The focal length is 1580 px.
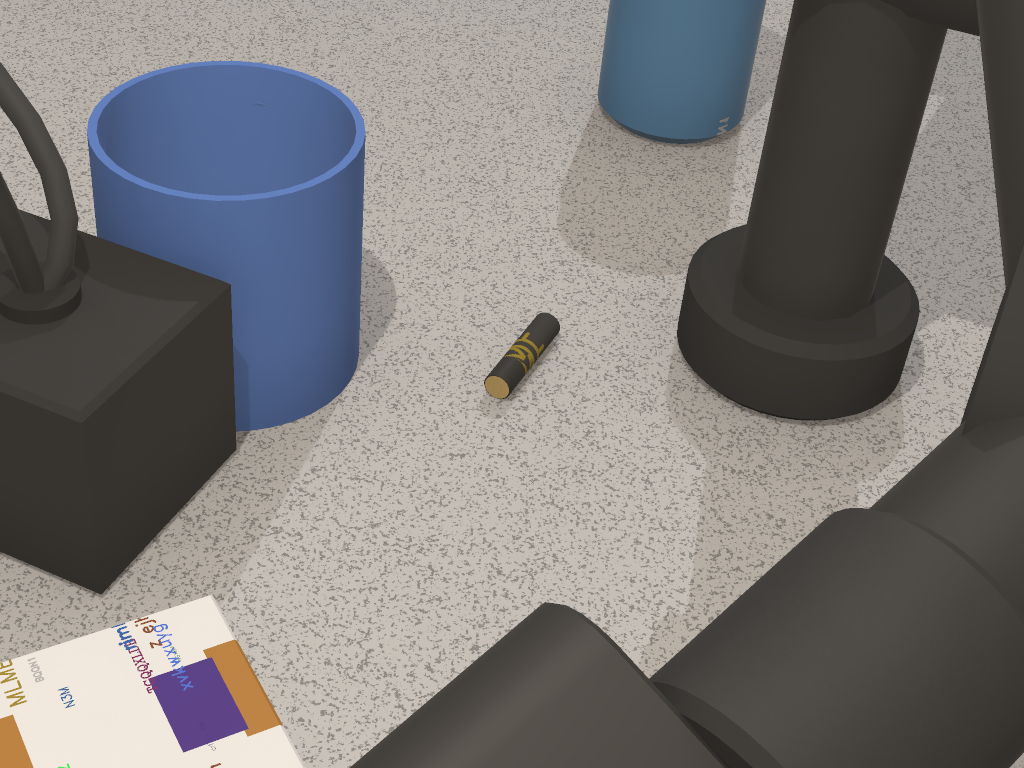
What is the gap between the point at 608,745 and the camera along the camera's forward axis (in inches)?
11.20

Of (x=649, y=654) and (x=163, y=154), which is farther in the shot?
(x=163, y=154)

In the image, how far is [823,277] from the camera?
550 mm

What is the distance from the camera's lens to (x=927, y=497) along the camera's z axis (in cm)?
31.6

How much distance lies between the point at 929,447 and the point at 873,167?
108mm

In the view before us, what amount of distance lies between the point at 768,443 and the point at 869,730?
0.933 ft

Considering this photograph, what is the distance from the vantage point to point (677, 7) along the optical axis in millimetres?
671

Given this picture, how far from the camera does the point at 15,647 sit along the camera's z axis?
46.1 cm

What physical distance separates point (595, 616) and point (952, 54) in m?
0.450

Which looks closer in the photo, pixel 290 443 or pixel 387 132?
pixel 290 443

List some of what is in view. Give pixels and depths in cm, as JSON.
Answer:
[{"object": "mug", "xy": [251, 237], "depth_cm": 49.3}]

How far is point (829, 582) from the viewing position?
29.9 cm

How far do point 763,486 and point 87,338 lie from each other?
0.757ft

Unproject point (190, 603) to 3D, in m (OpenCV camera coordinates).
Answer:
(-0.076, 0.052, 0.374)

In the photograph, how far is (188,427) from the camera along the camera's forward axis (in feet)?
1.621

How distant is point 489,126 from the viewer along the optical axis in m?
0.716

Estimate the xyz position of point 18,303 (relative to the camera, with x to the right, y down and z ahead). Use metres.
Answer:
(-0.144, -0.023, 0.461)

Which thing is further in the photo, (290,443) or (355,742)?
(290,443)
